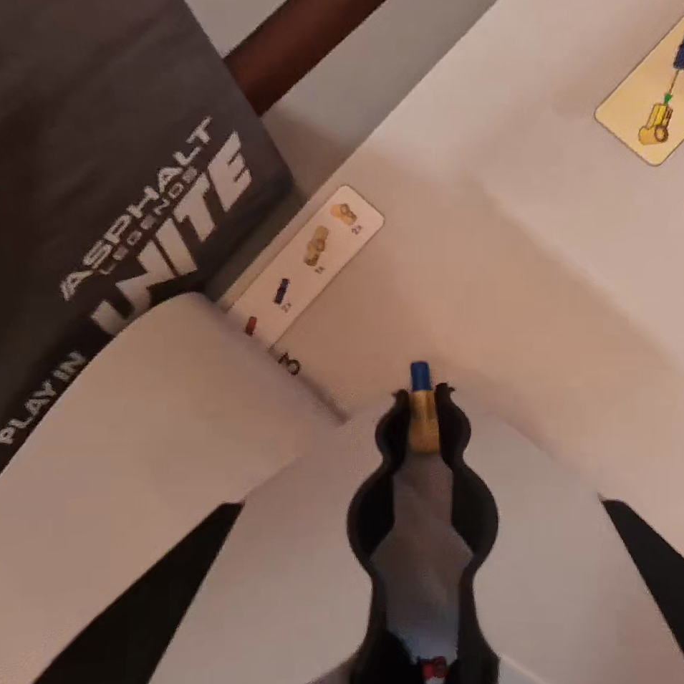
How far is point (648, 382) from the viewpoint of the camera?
14.1 centimetres

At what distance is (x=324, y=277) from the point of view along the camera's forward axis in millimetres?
166

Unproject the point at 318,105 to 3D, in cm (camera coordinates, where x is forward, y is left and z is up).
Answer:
(18.3, 0.4, 6.4)

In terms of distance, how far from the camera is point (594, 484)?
138 mm

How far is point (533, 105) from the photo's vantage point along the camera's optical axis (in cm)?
16.6

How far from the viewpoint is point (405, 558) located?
0.444ft

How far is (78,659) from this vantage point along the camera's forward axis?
0.228 feet

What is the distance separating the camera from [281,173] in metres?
0.168

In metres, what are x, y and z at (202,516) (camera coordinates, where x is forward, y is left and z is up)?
(0.140, 0.032, -0.043)

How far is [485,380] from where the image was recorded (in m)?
0.151

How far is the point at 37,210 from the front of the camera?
12.3cm
